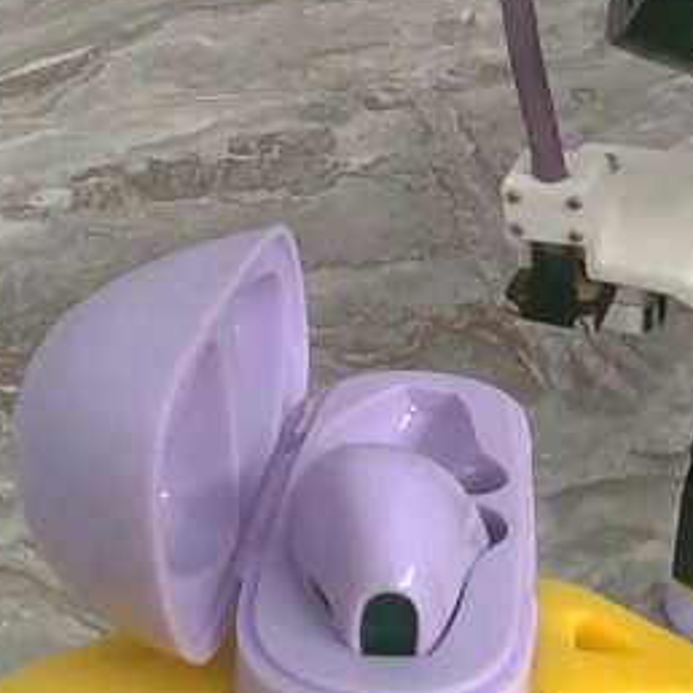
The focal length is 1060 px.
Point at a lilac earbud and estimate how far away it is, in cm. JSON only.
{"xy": [385, 530], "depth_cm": 6.8}
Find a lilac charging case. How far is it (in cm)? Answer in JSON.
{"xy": [170, 433], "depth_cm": 6.9}
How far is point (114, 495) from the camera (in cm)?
6.8
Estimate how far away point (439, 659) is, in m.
0.066
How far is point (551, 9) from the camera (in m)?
0.594
